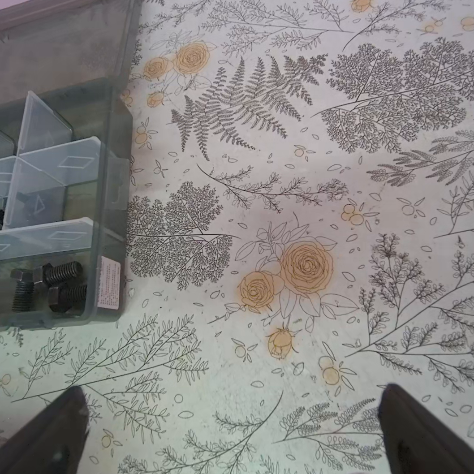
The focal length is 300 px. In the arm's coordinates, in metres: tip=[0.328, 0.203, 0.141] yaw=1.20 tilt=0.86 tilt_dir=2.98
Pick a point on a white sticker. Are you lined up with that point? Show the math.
White sticker: pixel (109, 275)
Where the gripper would land, going straight down: (273, 378)
Offset right in the picture ≈ -0.118 m
Offset up in the picture ≈ 0.068 m
Picture right, in the arm's axes = (cos(yaw), sin(yaw)) = (cos(1.20), sin(1.20)) = (0.362, 0.932)
Picture up, in the arm's axes = (-sin(yaw), cos(yaw)) = (-0.932, 0.362)
Move = offset right × picture right + offset up × picture up = -0.118 × (0.362, 0.932) + 0.068 × (-0.932, 0.362) = (-0.106, -0.085) m
Goal = tip + move = (0.328, 0.203) + (-0.106, -0.085) = (0.222, 0.118) m
Length of the move = √((-0.106)² + (-0.085)²) = 0.136 m
Lined up (within 0.02 m)? 0.136 ≥ 0.02, so no
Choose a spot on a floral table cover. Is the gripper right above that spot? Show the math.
Floral table cover: pixel (398, 213)
Where the gripper would land, going straight down: (273, 378)
Offset right in the picture ≈ 0.100 m
Offset up in the picture ≈ 0.105 m
Picture right, in the arm's axes = (cos(yaw), sin(yaw)) = (cos(1.20), sin(1.20)) = (0.362, 0.932)
Picture up, in the arm's axes = (-sin(yaw), cos(yaw)) = (-0.932, 0.362)
Move = offset right × picture right + offset up × picture up = 0.100 × (0.362, 0.932) + 0.105 × (-0.932, 0.362) = (-0.062, 0.131) m
Goal = tip + move = (0.328, 0.203) + (-0.062, 0.131) = (0.266, 0.334) m
Length of the move = √((-0.062)² + 0.131²) = 0.145 m
Lined up (within 0.02 m)? 0.145 ≥ 0.02, so no
